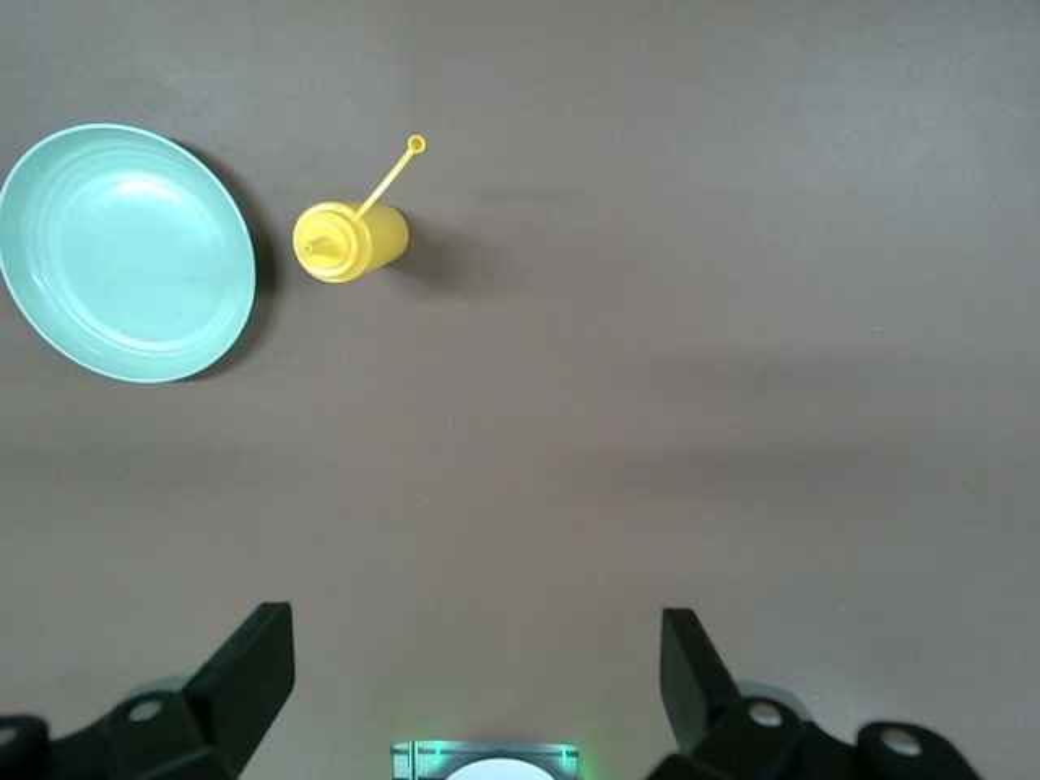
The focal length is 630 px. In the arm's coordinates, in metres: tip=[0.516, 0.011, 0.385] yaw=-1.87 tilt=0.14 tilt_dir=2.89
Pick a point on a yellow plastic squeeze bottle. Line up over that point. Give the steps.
Yellow plastic squeeze bottle: at (342, 239)
Going straight down, the gripper lands at: (503, 347)
Offset right in the image ≈ -0.091 m
Offset up in the image ≈ 0.094 m
Image right, in the arm's axes = (cos(yaw), sin(yaw)) = (cos(-1.87), sin(-1.87)) = (-0.295, -0.956)
Image up, in the arm's axes = (-sin(yaw), cos(yaw)) = (0.956, -0.295)
Move = offset right × image right + offset up × image up = -0.091 × (-0.295, -0.956) + 0.094 × (0.956, -0.295) = (0.117, 0.059) m
Goal = tip + move = (0.516, 0.011) + (0.117, 0.059) = (0.633, 0.070) m
Length of the move = √(0.117² + 0.059²) = 0.131 m
Lined up before moving (within 0.02 m)? 0.131 ≥ 0.02, so no
